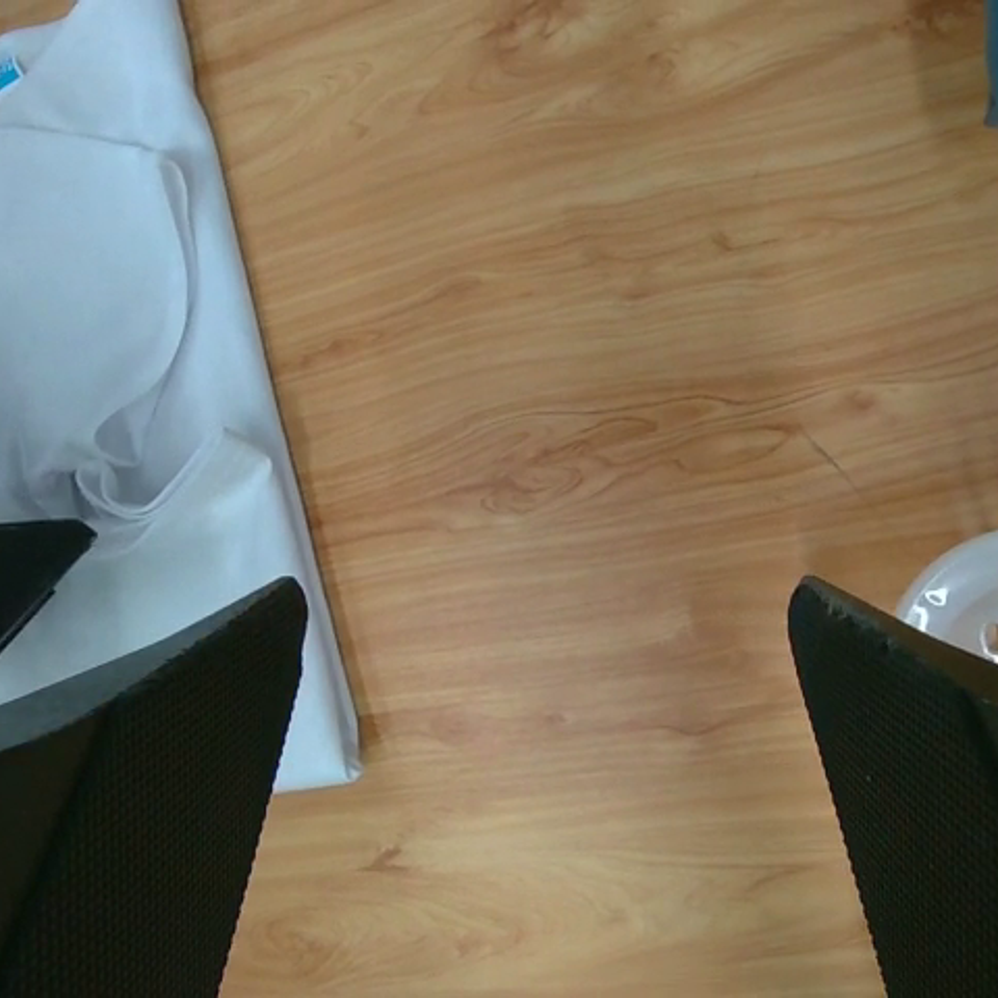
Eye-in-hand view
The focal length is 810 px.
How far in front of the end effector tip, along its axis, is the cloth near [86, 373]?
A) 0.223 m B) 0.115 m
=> A) 0.223 m
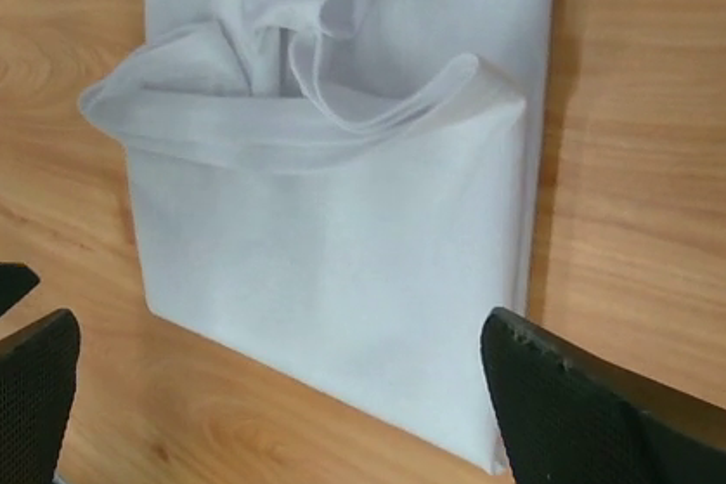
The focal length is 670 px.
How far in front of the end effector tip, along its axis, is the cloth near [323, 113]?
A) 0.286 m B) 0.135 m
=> B) 0.135 m
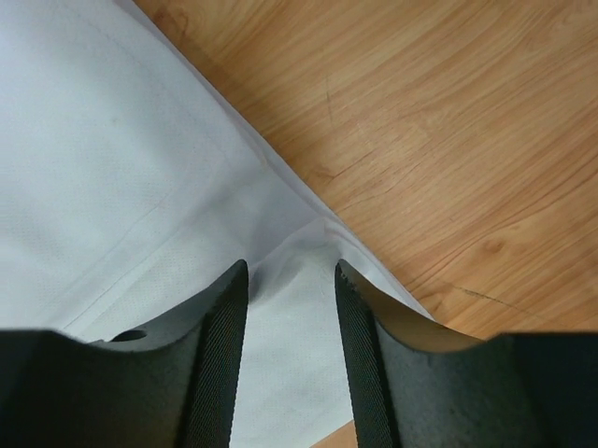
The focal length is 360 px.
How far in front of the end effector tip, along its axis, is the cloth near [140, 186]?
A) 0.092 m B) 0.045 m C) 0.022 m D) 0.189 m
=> C) 0.022 m
